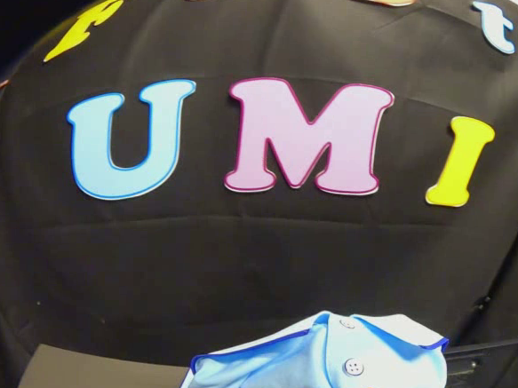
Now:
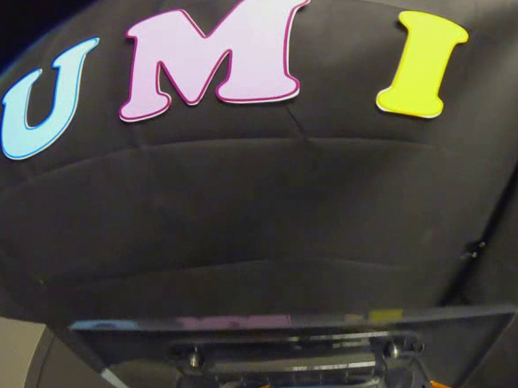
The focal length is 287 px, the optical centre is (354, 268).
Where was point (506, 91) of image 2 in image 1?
[515, 180]
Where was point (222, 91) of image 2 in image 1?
[320, 180]
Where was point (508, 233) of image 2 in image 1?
[509, 289]
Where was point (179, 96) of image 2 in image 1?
[283, 177]
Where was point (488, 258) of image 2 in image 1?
[492, 309]
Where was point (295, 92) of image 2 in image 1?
[375, 189]
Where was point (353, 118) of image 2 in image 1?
[408, 209]
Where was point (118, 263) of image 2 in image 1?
[191, 313]
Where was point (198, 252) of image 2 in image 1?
[273, 308]
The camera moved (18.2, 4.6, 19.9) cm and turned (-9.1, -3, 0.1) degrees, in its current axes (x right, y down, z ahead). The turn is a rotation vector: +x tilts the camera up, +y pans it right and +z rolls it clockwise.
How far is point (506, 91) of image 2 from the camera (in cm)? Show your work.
Match in image 1: (515, 180)
Lens distortion: too large to triangulate
Depth by eye ≈ 45.9 cm
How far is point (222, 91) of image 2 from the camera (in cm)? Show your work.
Match in image 1: (320, 180)
Lens distortion: too large to triangulate
Depth by eye ≈ 37.8 cm
